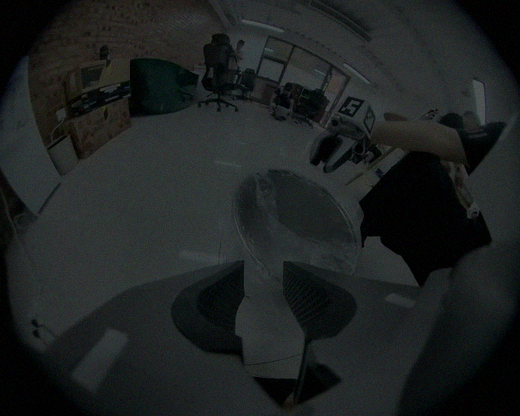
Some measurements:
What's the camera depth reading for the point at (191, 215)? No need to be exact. It's roughly 448 mm from the lens.
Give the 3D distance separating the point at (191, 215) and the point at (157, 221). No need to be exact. ~136 mm
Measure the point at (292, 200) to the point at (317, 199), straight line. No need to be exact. Just about 61 mm.
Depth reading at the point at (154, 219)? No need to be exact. 380 mm, roughly.
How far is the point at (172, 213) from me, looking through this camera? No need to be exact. Depth: 423 mm.
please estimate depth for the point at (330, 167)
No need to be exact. 247 mm or so.
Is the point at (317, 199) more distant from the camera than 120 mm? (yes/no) Yes
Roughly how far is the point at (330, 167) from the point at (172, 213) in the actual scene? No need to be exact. It's about 549 mm.
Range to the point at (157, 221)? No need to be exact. Somewhere near 381 mm.
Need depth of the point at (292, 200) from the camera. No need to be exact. Estimated at 293 mm.
